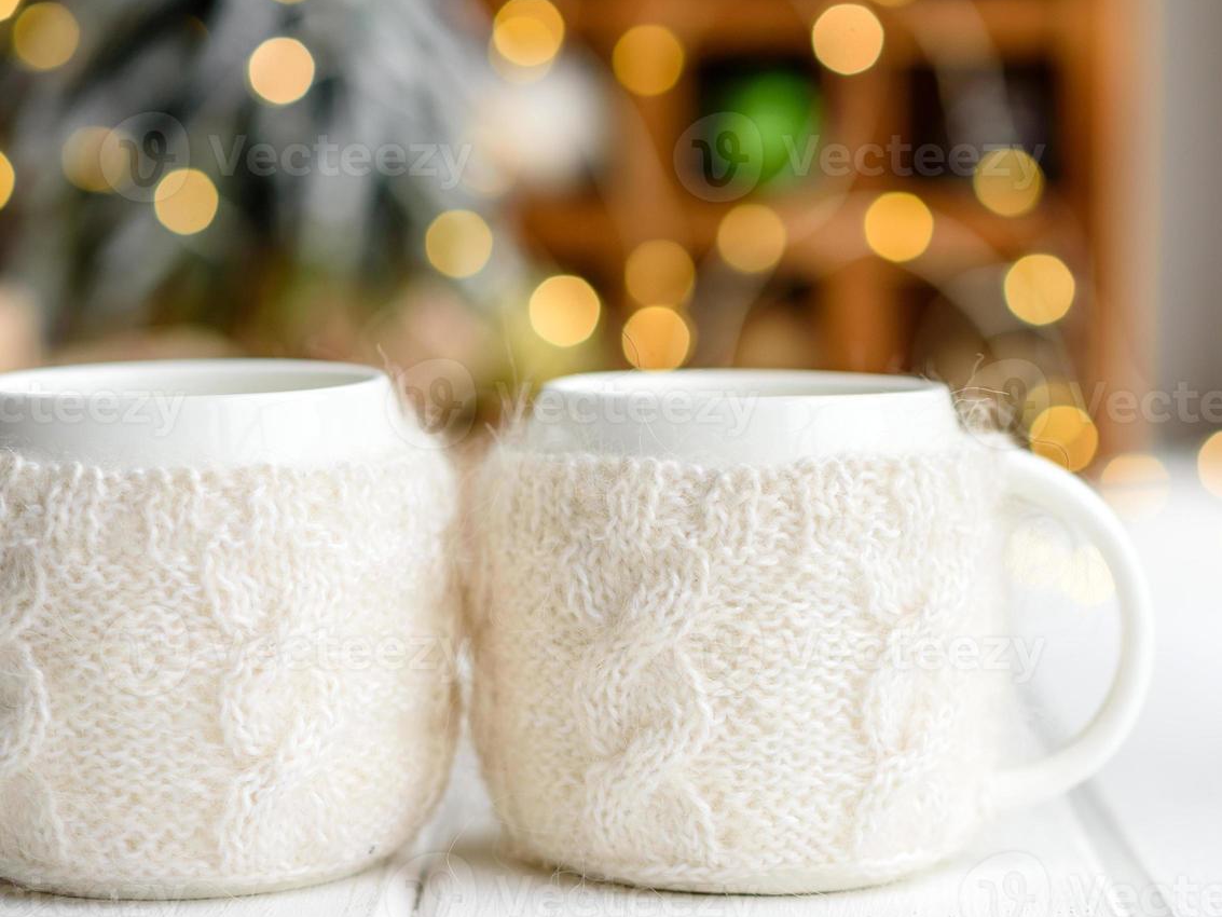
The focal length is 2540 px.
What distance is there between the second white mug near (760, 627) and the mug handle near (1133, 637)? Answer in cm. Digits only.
8

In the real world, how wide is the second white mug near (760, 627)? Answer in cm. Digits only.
12

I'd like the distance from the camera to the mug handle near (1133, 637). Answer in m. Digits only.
0.48

